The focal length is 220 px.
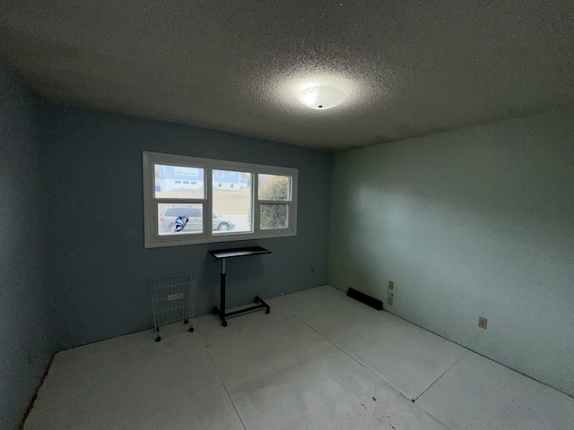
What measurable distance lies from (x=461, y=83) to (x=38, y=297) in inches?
147

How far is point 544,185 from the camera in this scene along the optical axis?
196 centimetres

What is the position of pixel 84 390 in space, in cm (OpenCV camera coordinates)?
(-162, 141, 179)

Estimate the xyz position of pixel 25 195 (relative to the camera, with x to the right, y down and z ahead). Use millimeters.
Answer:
(-2056, -152, 1755)

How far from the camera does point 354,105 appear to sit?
6.44 ft

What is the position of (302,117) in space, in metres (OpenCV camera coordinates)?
(0.16, -1.01, 2.32)

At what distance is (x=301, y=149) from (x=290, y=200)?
2.81 feet

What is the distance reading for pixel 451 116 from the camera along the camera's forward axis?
2.11 m

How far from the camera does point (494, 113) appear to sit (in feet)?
6.57

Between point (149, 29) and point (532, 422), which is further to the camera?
point (532, 422)

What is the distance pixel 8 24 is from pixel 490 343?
14.1 feet

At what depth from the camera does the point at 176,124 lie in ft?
8.59

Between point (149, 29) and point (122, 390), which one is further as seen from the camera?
point (122, 390)

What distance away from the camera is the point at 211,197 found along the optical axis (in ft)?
9.56

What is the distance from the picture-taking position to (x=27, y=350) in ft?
5.44

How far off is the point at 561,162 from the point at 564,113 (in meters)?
0.40

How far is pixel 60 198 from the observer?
2.14m

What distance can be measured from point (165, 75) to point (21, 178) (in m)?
1.37

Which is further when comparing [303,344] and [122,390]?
[303,344]

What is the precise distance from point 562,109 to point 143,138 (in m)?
3.92

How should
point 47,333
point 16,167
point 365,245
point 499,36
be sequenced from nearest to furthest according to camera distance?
1. point 499,36
2. point 16,167
3. point 47,333
4. point 365,245

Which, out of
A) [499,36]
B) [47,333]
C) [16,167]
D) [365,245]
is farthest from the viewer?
[365,245]

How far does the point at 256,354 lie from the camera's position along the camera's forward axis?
226 centimetres
